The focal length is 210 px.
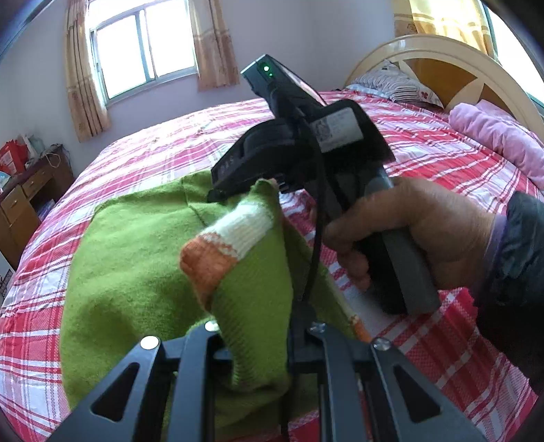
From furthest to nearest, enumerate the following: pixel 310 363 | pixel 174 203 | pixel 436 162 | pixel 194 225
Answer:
pixel 436 162, pixel 174 203, pixel 194 225, pixel 310 363

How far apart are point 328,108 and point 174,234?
0.14 meters

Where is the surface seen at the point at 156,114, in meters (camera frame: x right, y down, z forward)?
(-1.063, -1.013, 1.578)

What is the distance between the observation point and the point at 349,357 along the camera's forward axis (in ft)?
0.19

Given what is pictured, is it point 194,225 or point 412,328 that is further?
point 194,225

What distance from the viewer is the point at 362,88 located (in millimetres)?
1092

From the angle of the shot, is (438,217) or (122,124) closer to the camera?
(438,217)

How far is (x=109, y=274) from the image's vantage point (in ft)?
0.35

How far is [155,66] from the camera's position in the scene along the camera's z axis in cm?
135.5

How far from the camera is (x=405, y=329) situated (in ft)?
0.36

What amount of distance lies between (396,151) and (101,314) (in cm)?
44.9

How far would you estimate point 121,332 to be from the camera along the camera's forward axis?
7.9cm

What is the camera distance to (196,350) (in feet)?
0.20

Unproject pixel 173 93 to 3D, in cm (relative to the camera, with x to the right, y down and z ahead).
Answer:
(-89.0, -120.2, 154.4)

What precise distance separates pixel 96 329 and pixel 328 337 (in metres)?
0.12

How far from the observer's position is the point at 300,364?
62 millimetres

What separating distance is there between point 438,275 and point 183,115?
211.9 cm

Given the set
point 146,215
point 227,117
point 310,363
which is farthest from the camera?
point 227,117

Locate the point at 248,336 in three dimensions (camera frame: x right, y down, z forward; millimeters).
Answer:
(-8, 38, 63)

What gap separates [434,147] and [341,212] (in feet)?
1.44

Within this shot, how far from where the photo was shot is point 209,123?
63.3 cm

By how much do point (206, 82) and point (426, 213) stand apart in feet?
6.63

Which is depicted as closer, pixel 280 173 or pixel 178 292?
pixel 178 292
